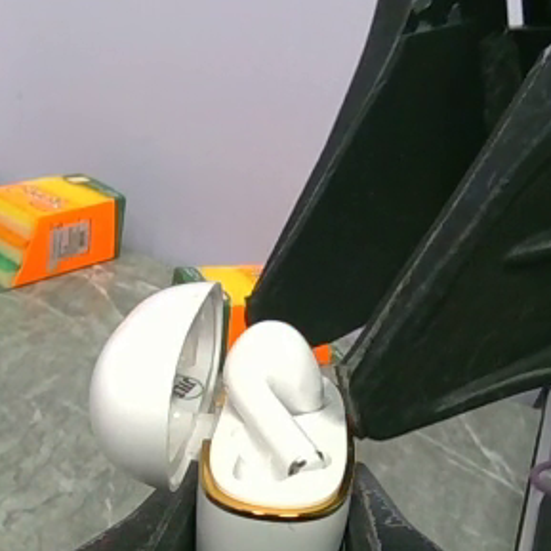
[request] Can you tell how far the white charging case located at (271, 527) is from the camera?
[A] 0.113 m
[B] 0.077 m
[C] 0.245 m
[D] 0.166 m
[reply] [A] 0.113 m
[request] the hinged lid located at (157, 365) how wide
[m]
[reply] 0.021 m
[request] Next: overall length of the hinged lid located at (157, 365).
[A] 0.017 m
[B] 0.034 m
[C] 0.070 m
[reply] [B] 0.034 m
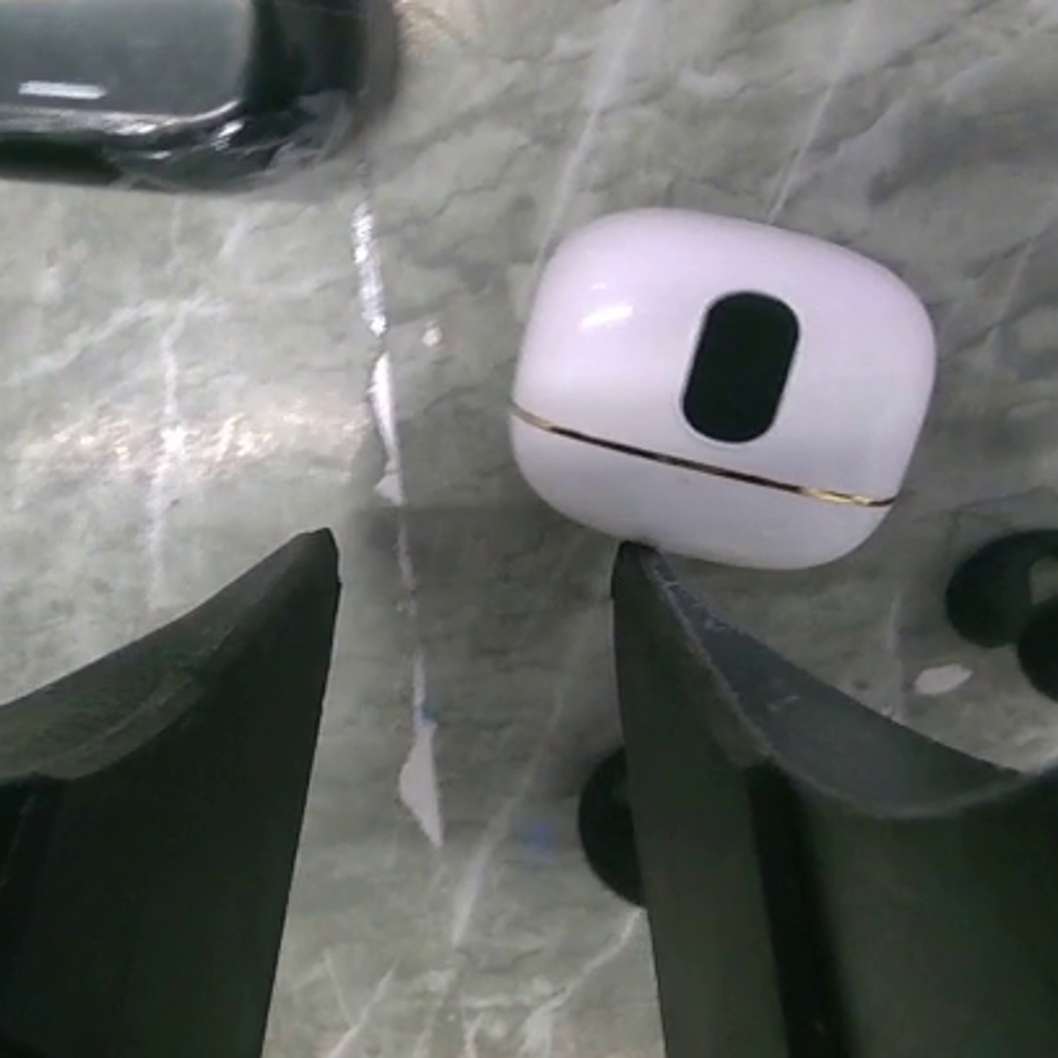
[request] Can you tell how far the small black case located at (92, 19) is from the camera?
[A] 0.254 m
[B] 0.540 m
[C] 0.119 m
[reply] [C] 0.119 m
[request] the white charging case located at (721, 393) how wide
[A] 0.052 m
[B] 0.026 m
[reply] [A] 0.052 m
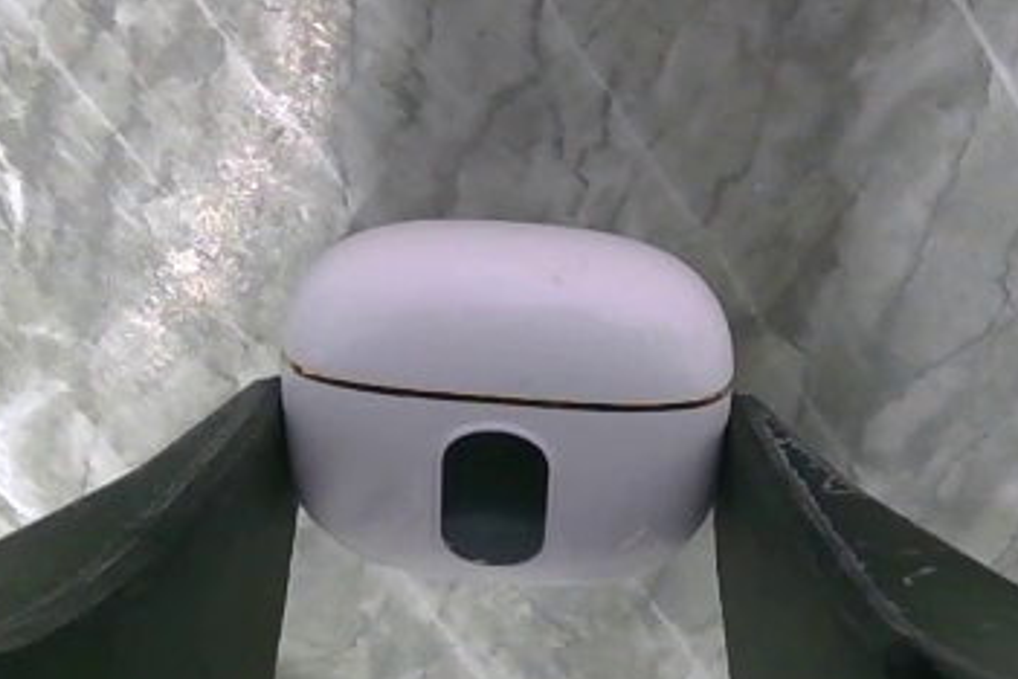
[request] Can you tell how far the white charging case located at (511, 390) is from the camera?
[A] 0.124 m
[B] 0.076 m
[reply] [A] 0.124 m
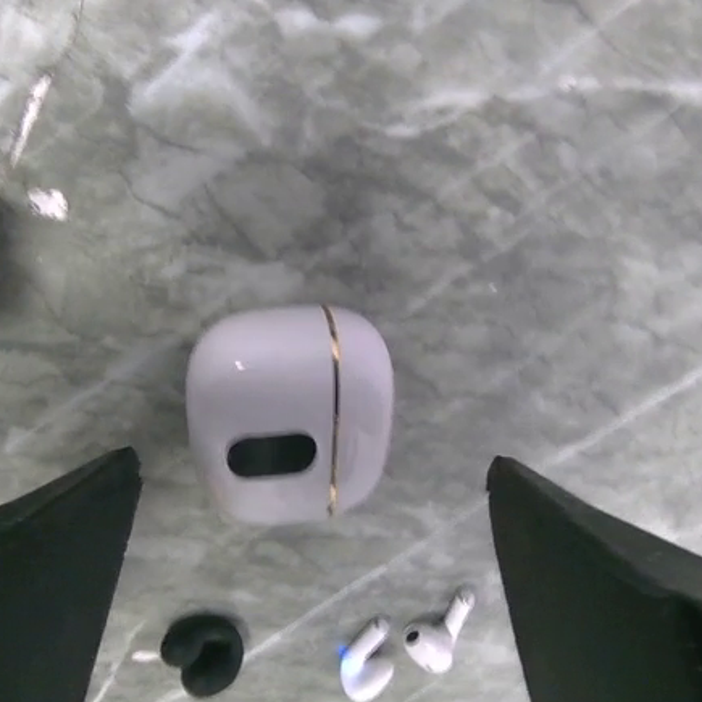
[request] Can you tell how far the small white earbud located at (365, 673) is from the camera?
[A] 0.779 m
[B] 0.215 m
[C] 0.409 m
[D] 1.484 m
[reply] [B] 0.215 m
